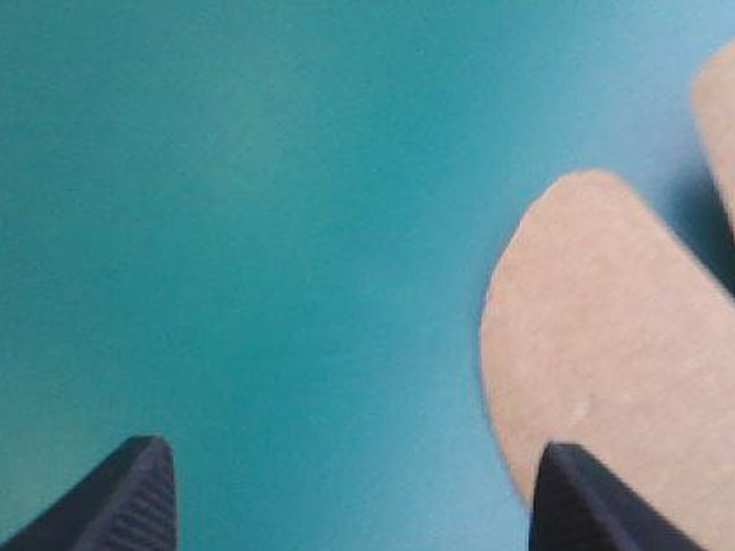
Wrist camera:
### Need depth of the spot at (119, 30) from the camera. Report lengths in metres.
0.410 meters, roughly.

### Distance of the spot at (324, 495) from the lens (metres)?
Roughly 0.304 meters from the viewpoint.

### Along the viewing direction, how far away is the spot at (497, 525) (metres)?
0.291 meters from the camera.

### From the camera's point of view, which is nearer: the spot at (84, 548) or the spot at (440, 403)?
The spot at (84, 548).

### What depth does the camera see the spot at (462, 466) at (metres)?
Depth: 0.301 meters.

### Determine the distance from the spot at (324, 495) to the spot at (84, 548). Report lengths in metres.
Just about 0.223 meters.

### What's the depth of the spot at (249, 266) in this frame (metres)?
Its depth is about 0.344 meters.

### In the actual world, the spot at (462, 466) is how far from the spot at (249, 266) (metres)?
About 0.115 meters.

